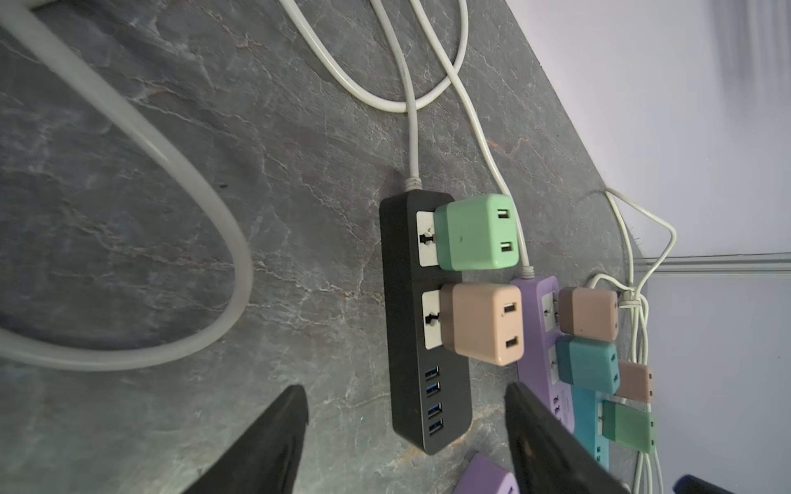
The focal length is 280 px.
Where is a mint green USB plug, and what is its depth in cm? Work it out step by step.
Pixel: (476, 223)
Endpoints: (435, 236), (516, 229)
Span in the image = sqrt((516 - 435)^2 + (236 - 229)^2) = 81 px
Physical span: about 5.1 cm
Distance = focal length * physical span / span in the image = 280 * 5.1 / 81 = 17.6 cm
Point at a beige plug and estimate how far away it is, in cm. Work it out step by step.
Pixel: (479, 307)
Endpoints: (441, 325), (522, 322)
Span in the image = sqrt((522 - 441)^2 + (325 - 322)^2) = 81 px
Physical span: about 4.9 cm
Distance = focal length * physical span / span in the image = 280 * 4.9 / 81 = 16.9 cm
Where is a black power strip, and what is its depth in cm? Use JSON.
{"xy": [429, 374], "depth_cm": 18.1}
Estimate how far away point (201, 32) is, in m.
0.142
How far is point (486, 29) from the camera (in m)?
0.309
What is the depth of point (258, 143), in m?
0.154
